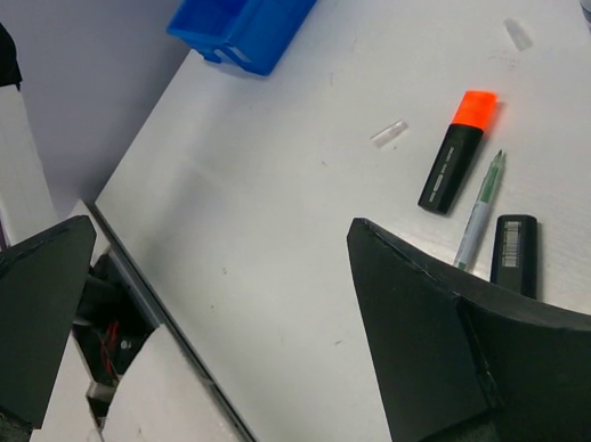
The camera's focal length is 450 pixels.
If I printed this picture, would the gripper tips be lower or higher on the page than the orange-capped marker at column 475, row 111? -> In the picture, the gripper tips appear lower than the orange-capped marker at column 475, row 111.
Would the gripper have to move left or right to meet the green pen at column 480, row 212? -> I'm going with right.
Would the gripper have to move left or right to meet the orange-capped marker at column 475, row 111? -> I'm going with right.
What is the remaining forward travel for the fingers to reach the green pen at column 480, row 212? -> About 10.4 cm.
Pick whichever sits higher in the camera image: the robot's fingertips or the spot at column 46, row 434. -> In the camera image, the robot's fingertips appear higher than the spot at column 46, row 434.
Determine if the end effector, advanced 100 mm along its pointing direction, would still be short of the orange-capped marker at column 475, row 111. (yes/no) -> yes
